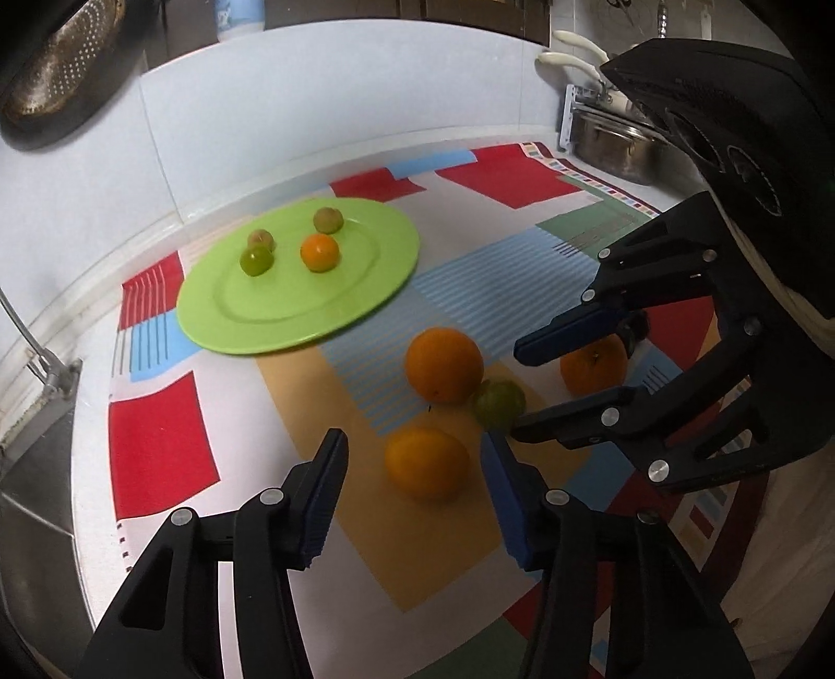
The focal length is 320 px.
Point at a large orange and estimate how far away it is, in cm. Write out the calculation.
Position in the image: (444, 364)
Endpoints: (404, 365), (483, 365)
Span in the image = 483 − 404 = 79 px
Real span ≈ 3.9 cm
Distance = focal length × real span ÷ span in the image = 320 × 3.9 ÷ 79 = 15.8 cm
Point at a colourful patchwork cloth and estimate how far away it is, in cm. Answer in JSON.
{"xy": [413, 590], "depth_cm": 11.2}
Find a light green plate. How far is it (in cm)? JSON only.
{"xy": [227, 312], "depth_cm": 21.9}
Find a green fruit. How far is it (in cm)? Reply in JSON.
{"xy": [497, 401], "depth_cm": 14.7}
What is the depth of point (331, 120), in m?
0.314
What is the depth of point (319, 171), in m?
0.341
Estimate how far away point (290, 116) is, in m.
0.281
